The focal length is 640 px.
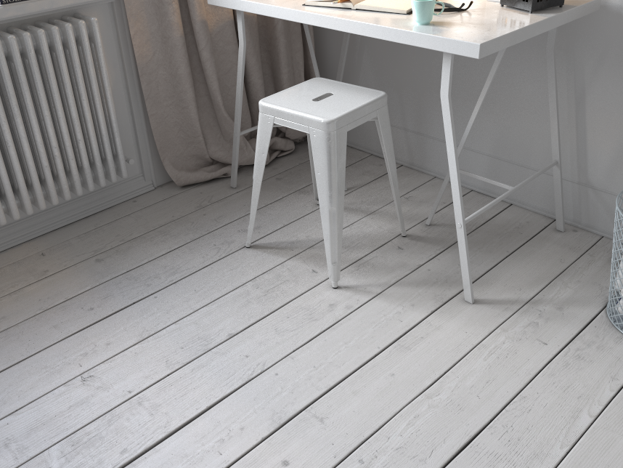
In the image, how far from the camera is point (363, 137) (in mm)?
2910

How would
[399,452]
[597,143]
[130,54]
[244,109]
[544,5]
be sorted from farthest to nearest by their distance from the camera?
[244,109] > [130,54] > [597,143] > [544,5] > [399,452]

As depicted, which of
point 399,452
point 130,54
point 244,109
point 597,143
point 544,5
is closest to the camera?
point 399,452

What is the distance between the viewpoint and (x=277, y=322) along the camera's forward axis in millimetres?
1900

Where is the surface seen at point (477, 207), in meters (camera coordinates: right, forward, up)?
(0.63, 2.45, 0.10)

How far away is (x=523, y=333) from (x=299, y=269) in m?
0.72

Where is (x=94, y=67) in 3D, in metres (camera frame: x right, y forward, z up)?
(-0.76, 2.24, 0.58)

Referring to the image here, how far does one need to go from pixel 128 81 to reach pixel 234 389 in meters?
1.33

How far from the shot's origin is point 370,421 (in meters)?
1.57

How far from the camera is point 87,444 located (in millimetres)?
1524

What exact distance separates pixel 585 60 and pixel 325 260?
1047mm

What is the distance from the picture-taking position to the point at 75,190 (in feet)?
7.60

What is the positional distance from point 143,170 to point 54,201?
451 mm

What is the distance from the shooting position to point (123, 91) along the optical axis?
2.45 metres

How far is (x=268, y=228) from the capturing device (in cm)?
236

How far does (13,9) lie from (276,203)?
113 centimetres

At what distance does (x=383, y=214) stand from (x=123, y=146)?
1.06m

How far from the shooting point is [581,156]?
7.24 feet

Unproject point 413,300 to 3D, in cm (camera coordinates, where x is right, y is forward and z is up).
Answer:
(31, 197, -20)

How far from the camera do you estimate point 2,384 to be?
1706mm

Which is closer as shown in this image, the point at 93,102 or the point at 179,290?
the point at 179,290

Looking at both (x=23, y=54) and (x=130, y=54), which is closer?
(x=23, y=54)
